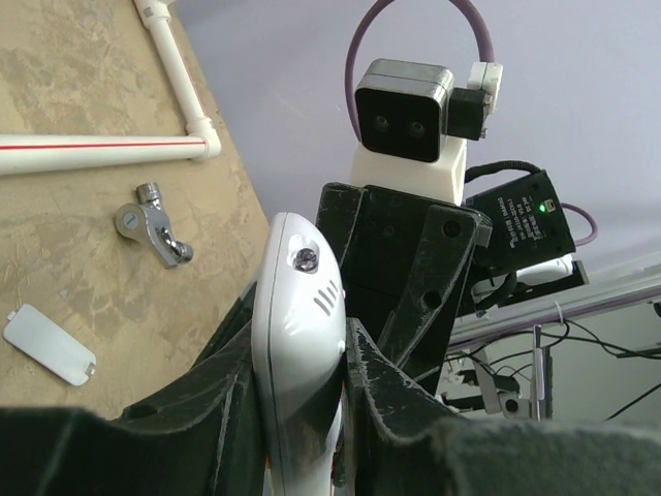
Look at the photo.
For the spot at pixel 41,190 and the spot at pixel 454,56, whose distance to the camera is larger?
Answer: the spot at pixel 454,56
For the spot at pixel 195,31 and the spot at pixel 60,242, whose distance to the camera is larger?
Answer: the spot at pixel 195,31
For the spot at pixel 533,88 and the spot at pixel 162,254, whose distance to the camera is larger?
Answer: the spot at pixel 533,88
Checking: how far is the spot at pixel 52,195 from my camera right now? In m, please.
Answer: 0.322 metres
